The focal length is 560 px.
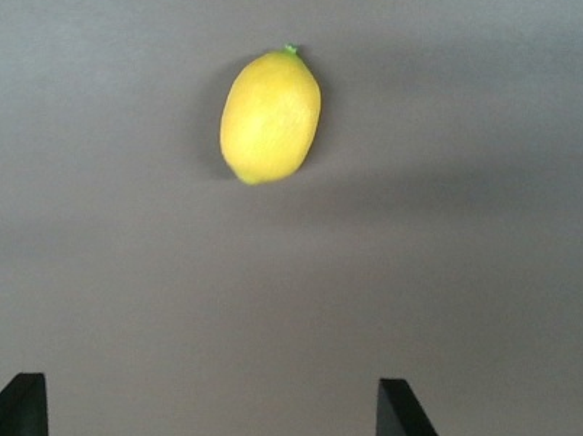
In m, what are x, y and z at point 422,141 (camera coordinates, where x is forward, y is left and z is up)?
(0.414, -0.095, 0.056)

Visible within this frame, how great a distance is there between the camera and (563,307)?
45.7 cm

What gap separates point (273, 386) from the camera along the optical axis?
1.513 feet

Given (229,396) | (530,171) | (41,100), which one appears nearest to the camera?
(41,100)

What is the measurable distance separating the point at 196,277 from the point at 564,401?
31.7cm

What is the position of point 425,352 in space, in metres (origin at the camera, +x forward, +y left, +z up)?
(0.461, -0.106, -0.107)

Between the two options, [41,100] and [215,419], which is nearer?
[41,100]

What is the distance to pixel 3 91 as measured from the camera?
383mm

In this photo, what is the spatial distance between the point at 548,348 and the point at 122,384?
343 millimetres

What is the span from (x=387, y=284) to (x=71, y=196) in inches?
9.82

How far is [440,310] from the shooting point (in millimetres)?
452

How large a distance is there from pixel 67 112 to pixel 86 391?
227 millimetres

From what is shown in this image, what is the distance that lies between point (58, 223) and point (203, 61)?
0.16 m

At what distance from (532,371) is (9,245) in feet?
1.40

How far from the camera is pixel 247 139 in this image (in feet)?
1.17

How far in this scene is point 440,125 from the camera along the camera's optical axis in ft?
1.35

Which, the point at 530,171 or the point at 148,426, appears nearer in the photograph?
the point at 530,171

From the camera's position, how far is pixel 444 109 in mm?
409

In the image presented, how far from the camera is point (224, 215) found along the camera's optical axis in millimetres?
420

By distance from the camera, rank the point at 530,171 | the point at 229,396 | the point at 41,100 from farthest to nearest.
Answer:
1. the point at 229,396
2. the point at 530,171
3. the point at 41,100

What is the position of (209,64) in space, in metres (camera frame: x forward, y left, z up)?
(0.389, 0.058, 0.109)

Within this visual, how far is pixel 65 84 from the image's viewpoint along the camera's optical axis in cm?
38.5
